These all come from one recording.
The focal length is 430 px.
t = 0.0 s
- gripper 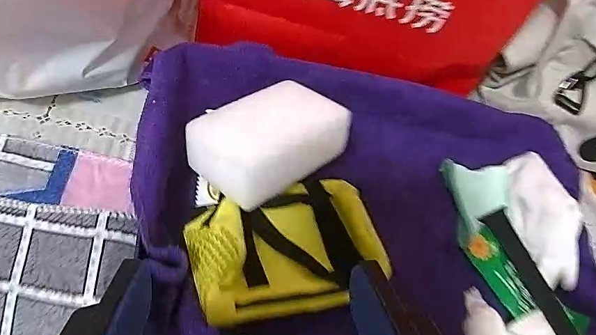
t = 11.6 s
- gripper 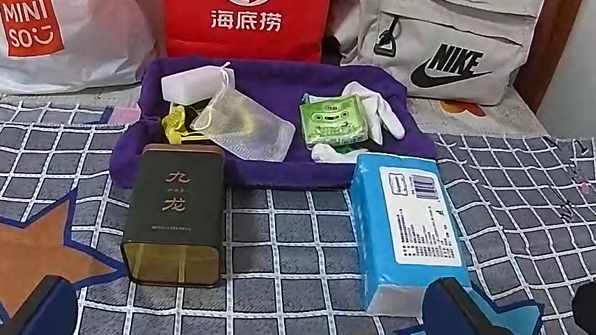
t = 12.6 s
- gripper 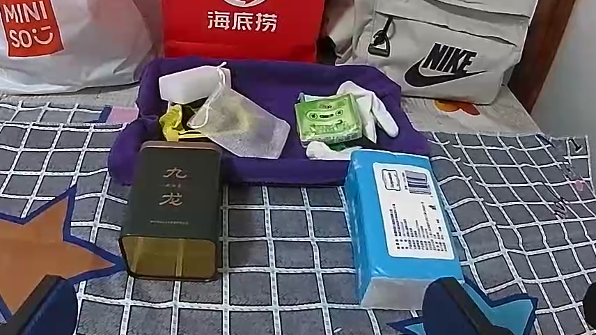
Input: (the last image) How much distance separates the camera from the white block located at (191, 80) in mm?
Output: The white block located at (191, 80) sits 515 mm from the camera.
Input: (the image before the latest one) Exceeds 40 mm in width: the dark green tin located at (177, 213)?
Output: Yes
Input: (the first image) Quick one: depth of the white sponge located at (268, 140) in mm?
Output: The estimated depth of the white sponge located at (268, 140) from the camera is 214 mm.
